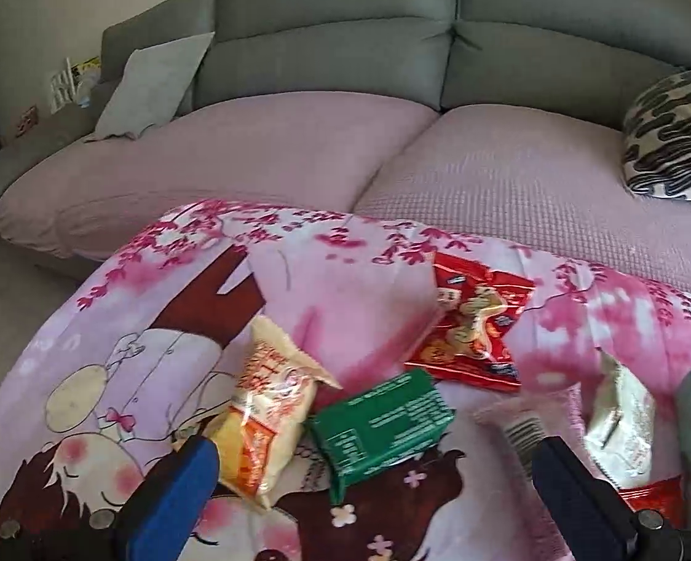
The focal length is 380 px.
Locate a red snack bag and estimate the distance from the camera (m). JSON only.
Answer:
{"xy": [470, 334], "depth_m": 0.211}

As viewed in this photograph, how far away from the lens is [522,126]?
0.577 meters

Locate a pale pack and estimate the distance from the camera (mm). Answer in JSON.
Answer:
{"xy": [621, 423], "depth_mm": 147}

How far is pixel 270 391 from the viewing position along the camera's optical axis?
188 mm

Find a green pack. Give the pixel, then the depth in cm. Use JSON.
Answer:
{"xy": [381, 432], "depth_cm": 17.9}

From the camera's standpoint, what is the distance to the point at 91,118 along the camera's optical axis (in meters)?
1.325

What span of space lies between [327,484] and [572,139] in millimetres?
612

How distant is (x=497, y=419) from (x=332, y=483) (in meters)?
0.096

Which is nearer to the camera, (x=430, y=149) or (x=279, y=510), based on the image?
(x=279, y=510)

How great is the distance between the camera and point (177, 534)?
7.1 centimetres

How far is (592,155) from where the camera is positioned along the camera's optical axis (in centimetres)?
45.0

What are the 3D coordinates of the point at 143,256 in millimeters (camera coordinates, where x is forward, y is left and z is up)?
(356, 211, 31)

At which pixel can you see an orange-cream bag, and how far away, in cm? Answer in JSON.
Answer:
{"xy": [267, 408], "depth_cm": 18.7}

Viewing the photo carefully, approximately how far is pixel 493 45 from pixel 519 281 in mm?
758

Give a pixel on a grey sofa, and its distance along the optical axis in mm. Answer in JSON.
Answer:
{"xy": [436, 33], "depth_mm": 764}

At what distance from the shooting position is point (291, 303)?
0.927ft

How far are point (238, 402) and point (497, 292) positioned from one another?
0.168 metres

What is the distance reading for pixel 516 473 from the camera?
0.561 feet

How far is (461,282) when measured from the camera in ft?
0.778

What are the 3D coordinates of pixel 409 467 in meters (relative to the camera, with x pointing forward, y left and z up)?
(0.185, -0.034, -0.101)

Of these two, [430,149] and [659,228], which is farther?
[430,149]

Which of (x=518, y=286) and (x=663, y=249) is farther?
(x=663, y=249)
